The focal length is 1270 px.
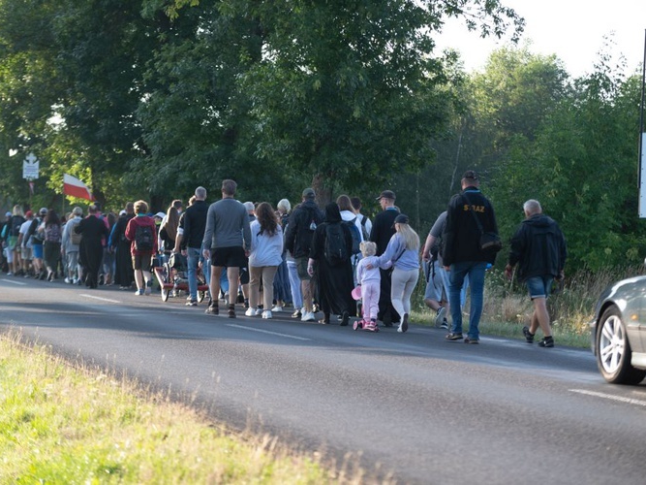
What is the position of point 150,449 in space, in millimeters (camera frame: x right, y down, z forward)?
(-952, 1142, 7019)

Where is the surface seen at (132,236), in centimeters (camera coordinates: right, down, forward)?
(-384, -13, 2556)

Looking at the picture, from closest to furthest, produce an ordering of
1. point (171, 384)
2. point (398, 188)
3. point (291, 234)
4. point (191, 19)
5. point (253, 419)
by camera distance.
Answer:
1. point (253, 419)
2. point (171, 384)
3. point (291, 234)
4. point (191, 19)
5. point (398, 188)

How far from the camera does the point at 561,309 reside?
23.5 m

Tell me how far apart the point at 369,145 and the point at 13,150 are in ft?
90.3

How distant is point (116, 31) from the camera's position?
133 feet

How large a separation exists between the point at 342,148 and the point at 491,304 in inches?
323

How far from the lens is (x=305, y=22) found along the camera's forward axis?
29.2 m

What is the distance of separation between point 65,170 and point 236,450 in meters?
41.5

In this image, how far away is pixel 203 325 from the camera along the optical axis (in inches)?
695

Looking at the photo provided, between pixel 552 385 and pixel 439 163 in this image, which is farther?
pixel 439 163

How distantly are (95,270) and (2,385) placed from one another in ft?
65.3

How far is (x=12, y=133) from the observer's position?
44.6 meters

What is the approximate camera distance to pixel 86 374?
1066 cm

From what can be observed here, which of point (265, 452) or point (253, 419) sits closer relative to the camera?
point (265, 452)

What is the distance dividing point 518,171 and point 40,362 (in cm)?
4620

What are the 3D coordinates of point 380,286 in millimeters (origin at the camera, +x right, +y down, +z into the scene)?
(813, 627, 18118)

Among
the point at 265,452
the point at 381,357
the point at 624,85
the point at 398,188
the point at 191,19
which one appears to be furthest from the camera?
the point at 398,188

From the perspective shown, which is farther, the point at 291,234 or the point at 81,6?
the point at 81,6

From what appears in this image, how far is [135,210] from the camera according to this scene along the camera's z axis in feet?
85.3

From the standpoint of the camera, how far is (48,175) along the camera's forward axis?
5277cm

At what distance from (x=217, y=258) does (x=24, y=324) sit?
375 centimetres

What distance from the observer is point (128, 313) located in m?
19.9
